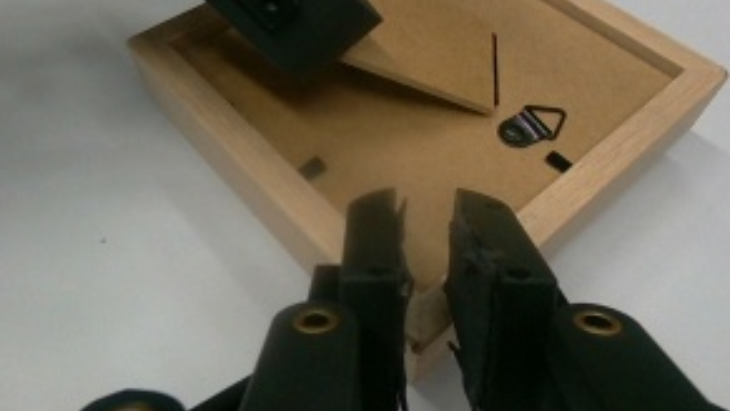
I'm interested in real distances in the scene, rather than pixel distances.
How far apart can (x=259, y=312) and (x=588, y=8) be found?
0.130 meters

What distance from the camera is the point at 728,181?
0.167 m

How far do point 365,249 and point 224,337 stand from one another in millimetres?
71

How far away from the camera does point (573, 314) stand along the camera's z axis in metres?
0.069

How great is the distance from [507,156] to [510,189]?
0.037ft

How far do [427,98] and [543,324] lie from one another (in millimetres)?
84

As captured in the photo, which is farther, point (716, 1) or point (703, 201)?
point (716, 1)

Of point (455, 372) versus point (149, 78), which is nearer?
point (455, 372)

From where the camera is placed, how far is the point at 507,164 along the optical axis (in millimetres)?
124

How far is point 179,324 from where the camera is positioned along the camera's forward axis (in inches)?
5.35

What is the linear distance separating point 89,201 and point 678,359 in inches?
6.45

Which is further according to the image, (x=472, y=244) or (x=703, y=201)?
(x=703, y=201)

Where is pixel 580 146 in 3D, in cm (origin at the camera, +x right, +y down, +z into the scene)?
(5.4, -1.5, 13.5)

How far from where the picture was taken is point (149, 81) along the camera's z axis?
157mm

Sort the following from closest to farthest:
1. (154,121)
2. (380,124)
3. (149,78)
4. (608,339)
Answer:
1. (608,339)
2. (380,124)
3. (149,78)
4. (154,121)

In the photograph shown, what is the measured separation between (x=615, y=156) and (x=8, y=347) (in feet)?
0.493

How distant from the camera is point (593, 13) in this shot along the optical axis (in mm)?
162

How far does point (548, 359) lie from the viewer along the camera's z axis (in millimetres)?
68

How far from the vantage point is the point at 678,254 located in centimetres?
15.1

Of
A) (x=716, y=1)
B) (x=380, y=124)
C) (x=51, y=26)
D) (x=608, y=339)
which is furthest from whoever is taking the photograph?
(x=716, y=1)

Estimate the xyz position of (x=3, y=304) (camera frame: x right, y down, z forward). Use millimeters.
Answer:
(-91, 25, 138)

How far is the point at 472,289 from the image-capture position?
0.078 metres

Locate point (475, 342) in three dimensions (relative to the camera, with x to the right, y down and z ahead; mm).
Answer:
(16, 19, 77)
